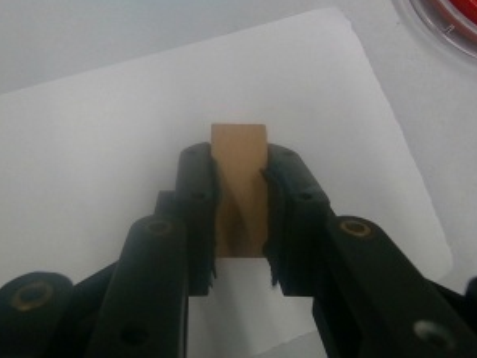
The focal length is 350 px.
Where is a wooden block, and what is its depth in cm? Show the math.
Pixel: (239, 139)
Opposite edges: (239, 124), (239, 257)
Size in the image = 257 − 124 = 133 px
Actual size ≈ 3.5 cm
Depth = focal length × actual size ÷ size in the image = 350 × 3.5 ÷ 133 = 9.2 cm
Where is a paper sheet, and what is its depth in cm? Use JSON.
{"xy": [62, 149], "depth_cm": 11.5}
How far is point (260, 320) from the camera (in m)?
0.107
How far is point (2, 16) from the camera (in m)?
0.124
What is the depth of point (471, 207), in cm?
11.8
